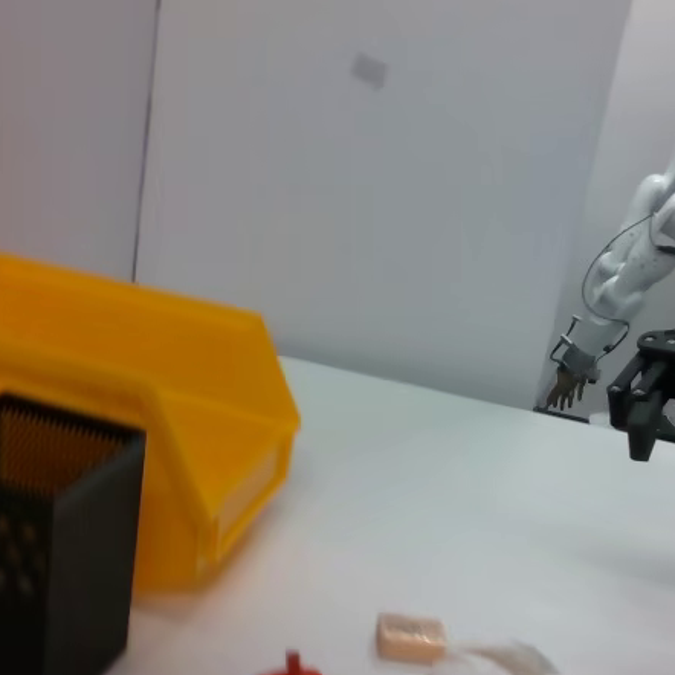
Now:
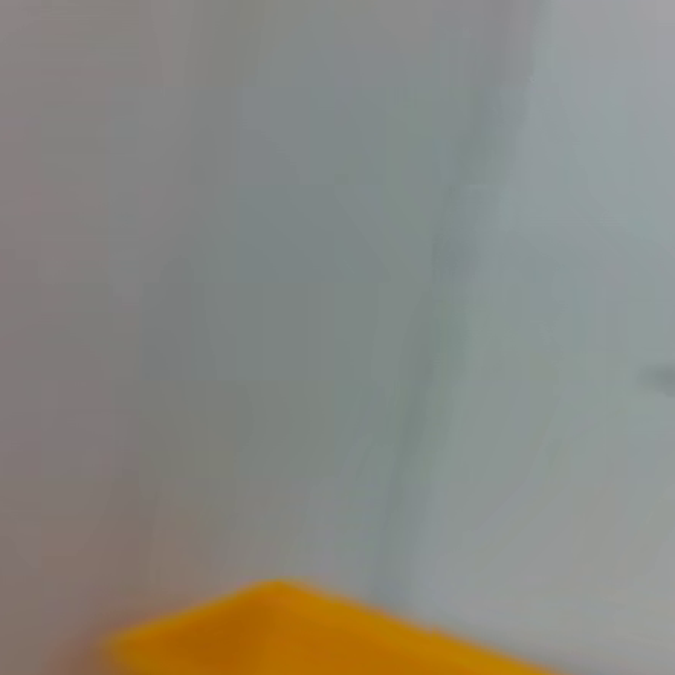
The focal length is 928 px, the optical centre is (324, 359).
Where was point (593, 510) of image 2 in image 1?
[263, 208]
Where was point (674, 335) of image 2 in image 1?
[329, 36]
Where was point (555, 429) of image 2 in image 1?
[227, 133]
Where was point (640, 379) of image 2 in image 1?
[301, 81]
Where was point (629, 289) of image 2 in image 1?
out of view
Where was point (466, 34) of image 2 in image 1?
out of view
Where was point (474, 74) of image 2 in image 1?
out of view
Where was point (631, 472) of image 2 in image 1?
[295, 171]
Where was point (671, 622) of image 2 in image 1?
[329, 301]
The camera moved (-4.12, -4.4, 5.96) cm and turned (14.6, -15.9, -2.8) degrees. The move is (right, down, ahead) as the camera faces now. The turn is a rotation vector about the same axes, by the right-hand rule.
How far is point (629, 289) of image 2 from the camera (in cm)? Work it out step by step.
Match in image 1: out of view, so can't triangulate
Depth by eye ≈ 77.4 cm
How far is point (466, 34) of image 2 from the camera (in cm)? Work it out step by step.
Match in image 1: out of view, so can't triangulate
Depth by eye ≈ 65.2 cm
